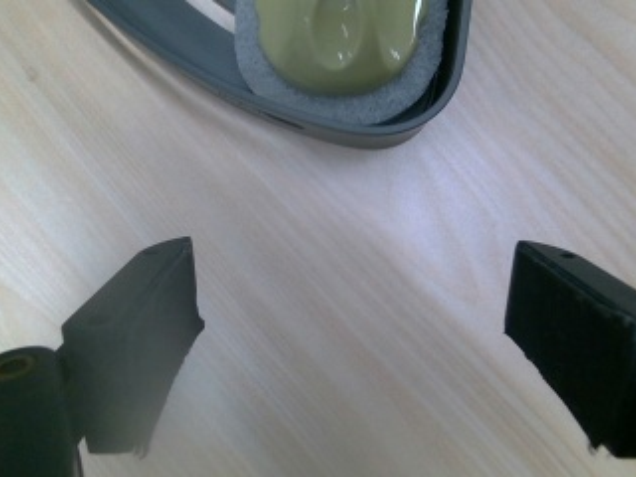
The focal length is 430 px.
| depth at point x=163, y=235 | 195 mm |
| point x=183, y=173 distance from viewpoint | 192 mm |
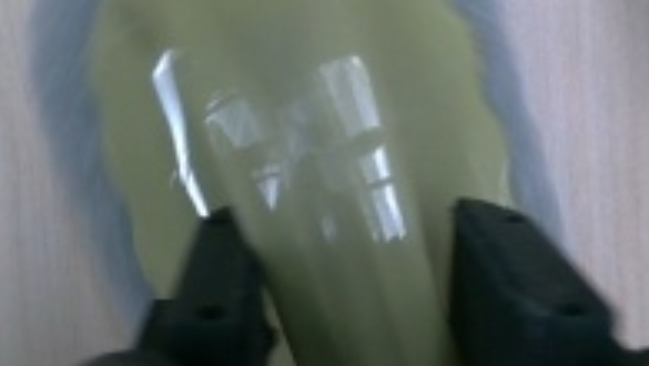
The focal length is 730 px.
| depth at point x=124, y=241 | 146 mm |
| point x=554, y=114 distance from viewpoint | 148 mm |
